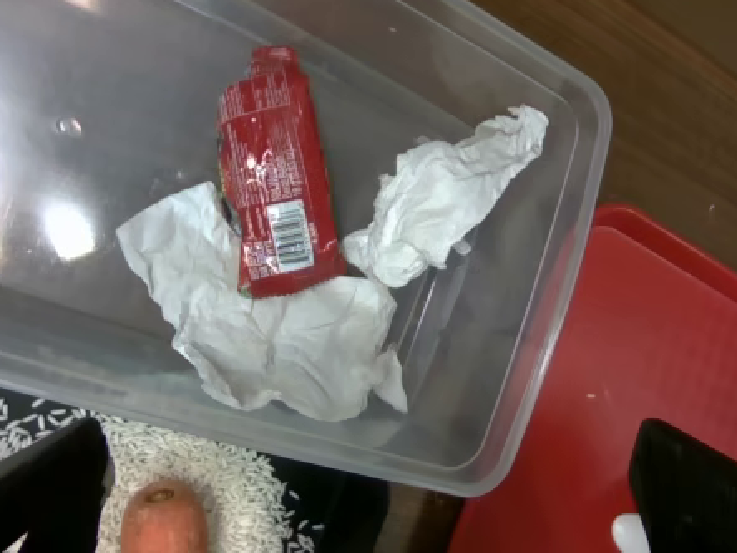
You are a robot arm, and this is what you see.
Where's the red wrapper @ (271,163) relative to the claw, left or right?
The side of the gripper that the red wrapper @ (271,163) is on is the left.
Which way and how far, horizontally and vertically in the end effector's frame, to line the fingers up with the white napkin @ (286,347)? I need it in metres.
To line the gripper up with the white napkin @ (286,347) in its own frame, it should move 0.042 metres left and 0.082 metres down.
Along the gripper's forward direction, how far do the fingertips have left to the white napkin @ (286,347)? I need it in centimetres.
To be level with the white napkin @ (286,347), the gripper must still advance 14.4 centimetres.
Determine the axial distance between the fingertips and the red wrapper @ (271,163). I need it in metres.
Depth-wise, along the approach, the red wrapper @ (271,163) lies in front of the fingers by 0.172 metres.
